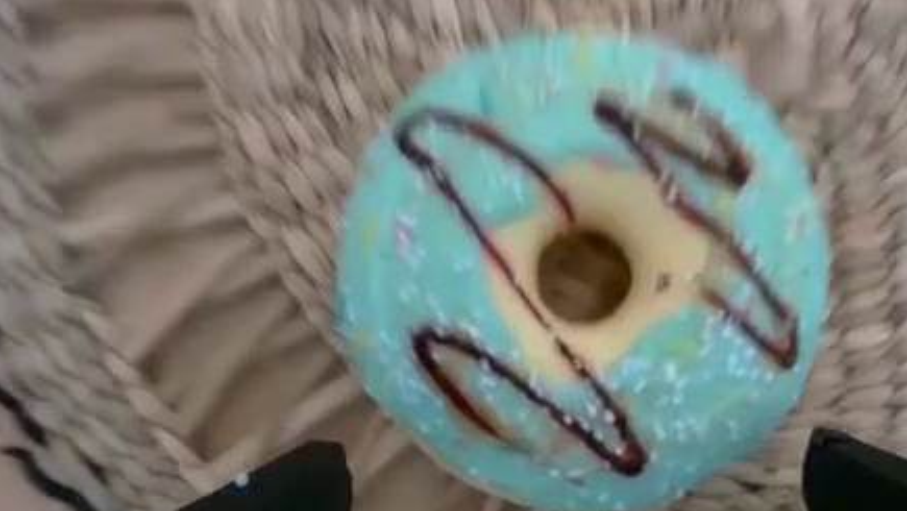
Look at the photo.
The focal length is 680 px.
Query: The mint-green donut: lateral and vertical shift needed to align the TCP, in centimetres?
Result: 0.0 centimetres to the left and 2.8 centimetres up.
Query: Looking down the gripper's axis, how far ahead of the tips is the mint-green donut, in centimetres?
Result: About 1.0 centimetres, forward only.
